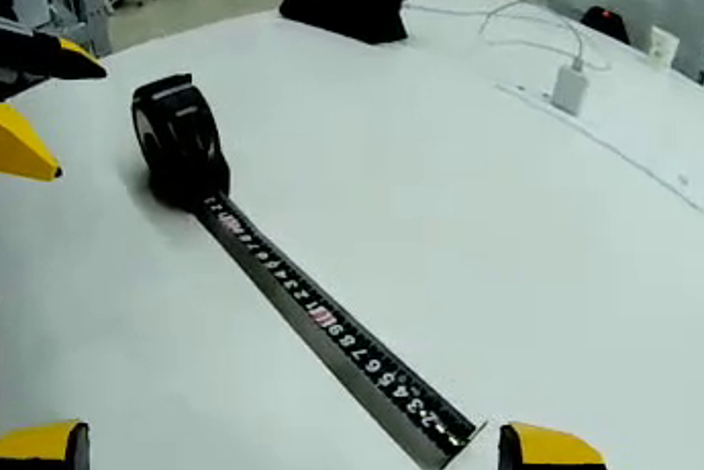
- Looking at the picture, what's the actual width of the black numbered blade?
- Close to 0.028m.
- Please compare the black numbered blade and the tape measure at pixel <170, 109> and say which is nearer to the camera.
- The black numbered blade.
